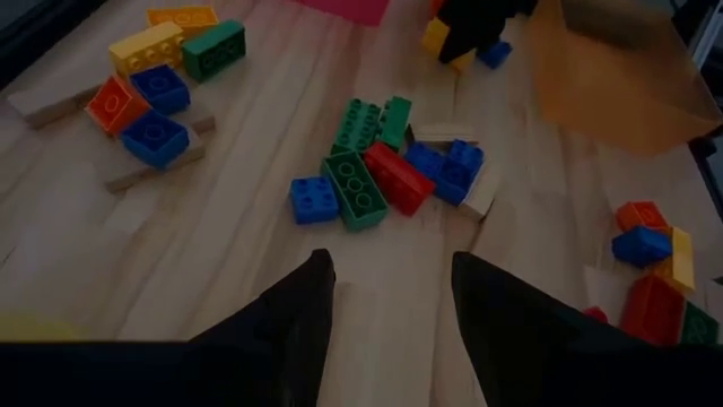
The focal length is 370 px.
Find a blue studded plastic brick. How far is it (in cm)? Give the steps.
Pixel: (314, 201)
Edge pixels: (311, 178), (317, 221)
Apparent span = sqrt((317 - 311)^2 + (221 - 178)^2) = 43 px
Actual span ≈ 3.6 cm
Depth = focal length * actual span / apparent span = 370 * 3.6 / 43 = 31.0 cm
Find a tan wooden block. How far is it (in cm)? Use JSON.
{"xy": [59, 95], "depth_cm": 29.0}
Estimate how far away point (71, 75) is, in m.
0.304
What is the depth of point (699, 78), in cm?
44.3
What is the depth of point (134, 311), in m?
0.236
